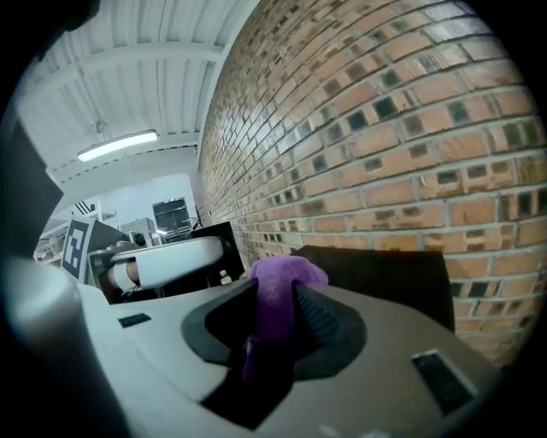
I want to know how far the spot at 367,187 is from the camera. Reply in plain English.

The camera is 0.265 meters from the spot at 367,187.

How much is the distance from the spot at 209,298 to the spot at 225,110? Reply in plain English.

roughly 1.144 meters

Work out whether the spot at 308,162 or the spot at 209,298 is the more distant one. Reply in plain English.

The spot at 308,162, by depth.

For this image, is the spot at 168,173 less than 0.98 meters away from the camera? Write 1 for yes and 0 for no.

0

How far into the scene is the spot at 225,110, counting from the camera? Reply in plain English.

The camera is 0.772 meters from the spot at 225,110.

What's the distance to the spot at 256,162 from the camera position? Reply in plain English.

Somewhere near 0.611 meters.

